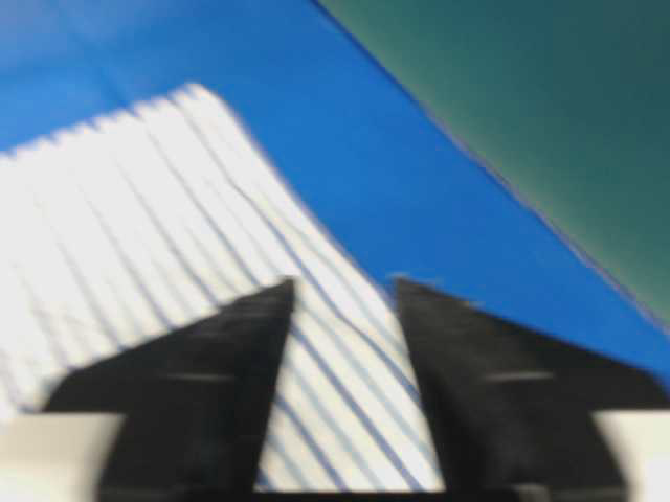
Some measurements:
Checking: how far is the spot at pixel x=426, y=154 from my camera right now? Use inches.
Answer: Around 17.5 inches.
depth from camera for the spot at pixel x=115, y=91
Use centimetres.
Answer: Its depth is about 48.1 centimetres.
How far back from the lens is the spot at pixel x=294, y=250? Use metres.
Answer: About 0.396 metres from the camera.
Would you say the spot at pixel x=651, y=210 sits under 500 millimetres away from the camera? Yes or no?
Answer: Yes
